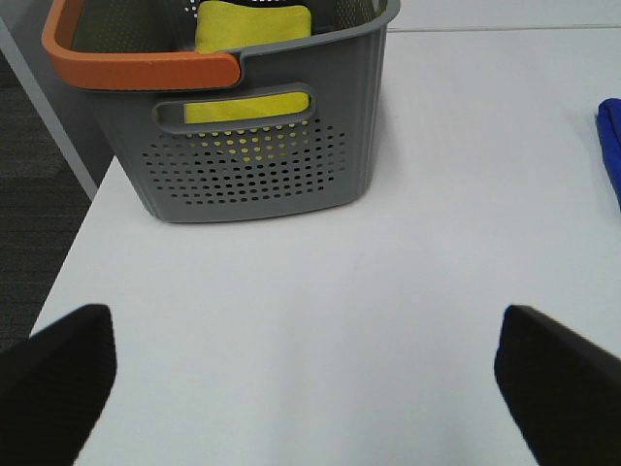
the towel at (x=611, y=146)/the orange handle at (x=136, y=68) closer to jaws: The orange handle
